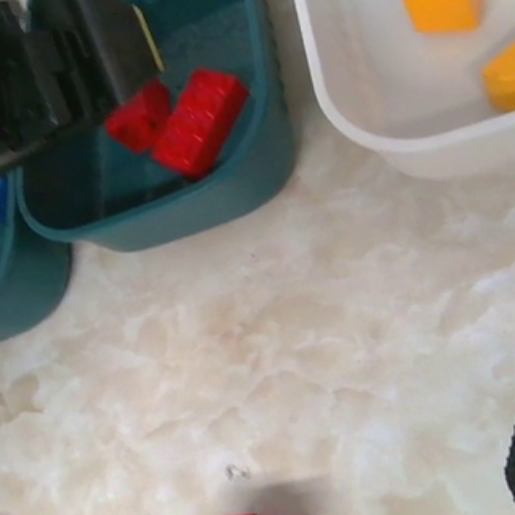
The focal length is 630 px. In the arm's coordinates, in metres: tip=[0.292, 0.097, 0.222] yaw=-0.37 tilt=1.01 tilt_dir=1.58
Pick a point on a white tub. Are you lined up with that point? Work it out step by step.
White tub: pixel (419, 143)
Spot straight below the gripper: (477, 485)
Gap right in the image ≈ 0.013 m, ignoring height (the point only appears left of the landing spot because of the viewpoint)
Gap up in the image ≈ 0.124 m
Image right, in the arm's axes = (cos(yaw), sin(yaw)) = (cos(-0.37), sin(-0.37)) = (0.932, -0.362)
Image up, in the arm's axes = (-sin(yaw), cos(yaw)) = (0.362, 0.932)
Move = gap right × image right + gap up × image up = 0.013 × (0.932, -0.362) + 0.124 × (0.362, 0.932) = (0.057, 0.111) m
Target = tip + move = (0.292, 0.097) + (0.057, 0.111) = (0.349, 0.208) m
Length of the move = √(0.057² + 0.111²) = 0.125 m
Lined up (within 0.02 m)? 0.125 ≥ 0.02, so no
